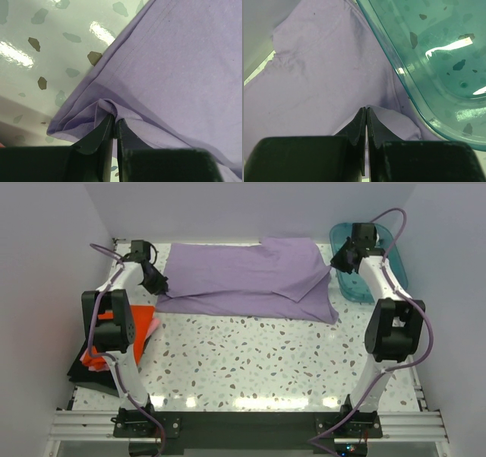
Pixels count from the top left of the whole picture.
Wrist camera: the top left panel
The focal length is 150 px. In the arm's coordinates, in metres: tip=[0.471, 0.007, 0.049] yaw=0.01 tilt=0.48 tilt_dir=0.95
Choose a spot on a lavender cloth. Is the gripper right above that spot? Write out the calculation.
Lavender cloth: at (181, 68)
Going straight down, the gripper lands at: (112, 109)
Offset right in the image ≈ 0.099 m
Offset up in the image ≈ 0.031 m
Image right, in the arm's axes = (cos(yaw), sin(yaw)) = (cos(0.01), sin(0.01)) = (1.000, 0.010)
Image up, in the arm's axes = (-sin(yaw), cos(yaw)) = (-0.010, 1.000)
Move = offset right · image right + offset up · image up = 0.099 · (1.000, 0.010) + 0.031 · (-0.010, 1.000) = (0.099, 0.032) m
Target = tip + move = (0.471, 0.007) + (0.099, 0.032) = (0.570, 0.039) m
Distance to move = √(0.099² + 0.032²) = 0.104 m
Lined up (within 0.02 m)? 0.104 ≥ 0.02, so no
